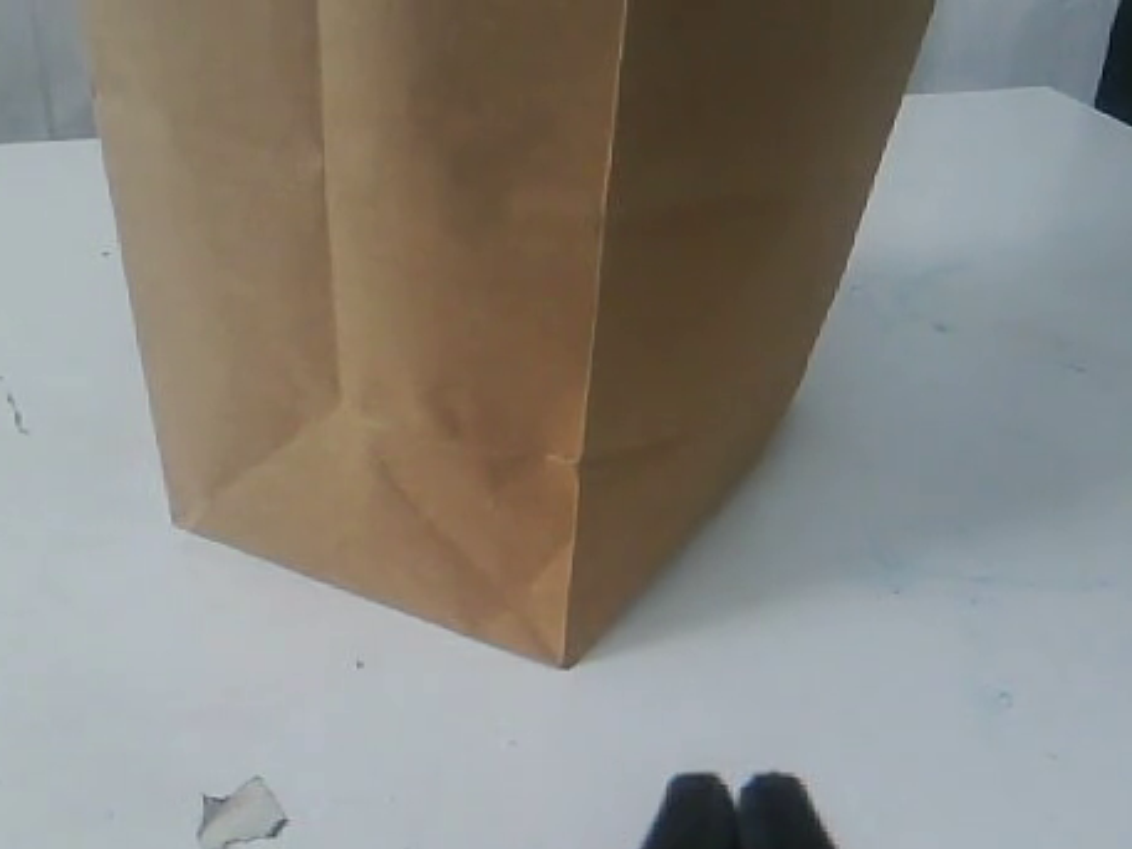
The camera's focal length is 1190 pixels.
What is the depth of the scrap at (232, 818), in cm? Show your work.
Real span: about 1.7 cm
Edges: (196, 832), (278, 802)
Apparent span = sqrt((278 - 196)^2 + (832 - 802)^2) = 87 px
Distance from the camera = focal length * real span / apparent span = 1190 * 1.7 / 87 = 23.3 cm
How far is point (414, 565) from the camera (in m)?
0.287
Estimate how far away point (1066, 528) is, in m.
0.359
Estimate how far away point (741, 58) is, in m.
0.226
